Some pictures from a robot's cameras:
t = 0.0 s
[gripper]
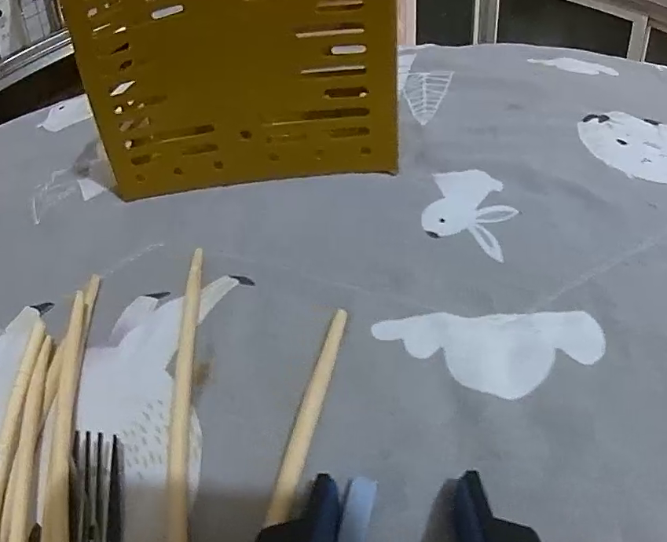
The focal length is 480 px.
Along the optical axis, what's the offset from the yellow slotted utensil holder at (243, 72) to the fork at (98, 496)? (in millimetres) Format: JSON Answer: {"result_mm": -88}
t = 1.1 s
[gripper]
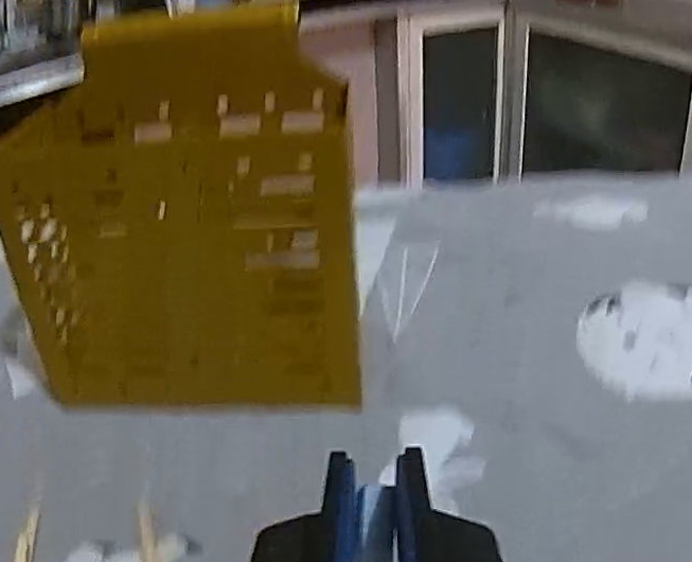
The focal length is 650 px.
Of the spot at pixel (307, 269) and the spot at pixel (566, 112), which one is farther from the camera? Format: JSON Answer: {"result": "spot at pixel (566, 112)"}
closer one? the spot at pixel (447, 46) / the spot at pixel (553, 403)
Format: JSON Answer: {"result": "spot at pixel (553, 403)"}
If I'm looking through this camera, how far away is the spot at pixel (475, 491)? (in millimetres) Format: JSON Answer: {"result_mm": 245}
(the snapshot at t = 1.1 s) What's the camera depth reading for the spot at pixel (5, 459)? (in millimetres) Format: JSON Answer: {"result_mm": 268}
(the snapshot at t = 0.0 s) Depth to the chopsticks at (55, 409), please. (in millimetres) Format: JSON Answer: {"result_mm": 149}
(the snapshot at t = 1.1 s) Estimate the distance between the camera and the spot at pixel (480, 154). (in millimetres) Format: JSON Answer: {"result_mm": 1628}
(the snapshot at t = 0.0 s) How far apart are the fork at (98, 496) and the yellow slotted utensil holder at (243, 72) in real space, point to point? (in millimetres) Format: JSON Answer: {"result_mm": 181}
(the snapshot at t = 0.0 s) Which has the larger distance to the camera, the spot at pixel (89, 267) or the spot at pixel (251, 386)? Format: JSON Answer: {"result": "spot at pixel (89, 267)"}
